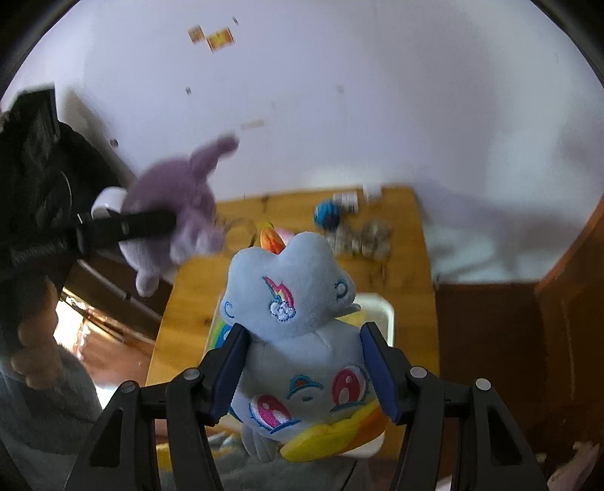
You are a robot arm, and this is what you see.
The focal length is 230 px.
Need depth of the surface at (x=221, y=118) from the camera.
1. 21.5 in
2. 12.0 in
1. 21.5 in
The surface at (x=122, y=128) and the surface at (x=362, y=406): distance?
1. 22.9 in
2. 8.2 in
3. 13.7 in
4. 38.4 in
4. 38.4 in
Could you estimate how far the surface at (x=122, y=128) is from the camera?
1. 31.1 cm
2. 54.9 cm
2. 54.9 cm
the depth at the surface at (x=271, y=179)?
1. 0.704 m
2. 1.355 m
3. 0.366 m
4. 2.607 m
1. 0.704 m
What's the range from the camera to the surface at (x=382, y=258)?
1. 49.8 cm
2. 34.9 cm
1. 49.8 cm
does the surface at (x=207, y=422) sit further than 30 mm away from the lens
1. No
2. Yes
2. Yes
